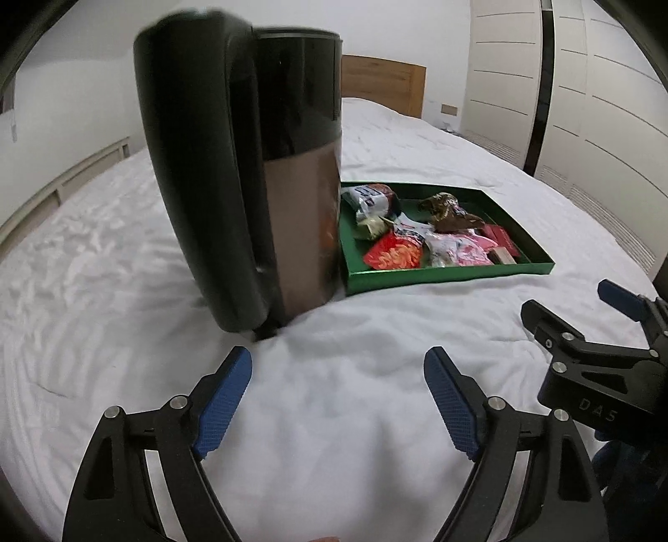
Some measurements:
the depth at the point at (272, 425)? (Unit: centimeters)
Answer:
The point at (272, 425) sits about 13.6 centimeters away.
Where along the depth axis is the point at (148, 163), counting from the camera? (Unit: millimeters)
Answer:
I'd estimate 619 millimeters.
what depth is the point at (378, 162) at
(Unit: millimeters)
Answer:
Estimated at 544 millimeters.
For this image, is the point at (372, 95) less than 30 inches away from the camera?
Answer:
no
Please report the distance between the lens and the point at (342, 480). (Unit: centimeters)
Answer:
Around 11.2 centimeters.
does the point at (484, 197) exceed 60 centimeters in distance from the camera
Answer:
no
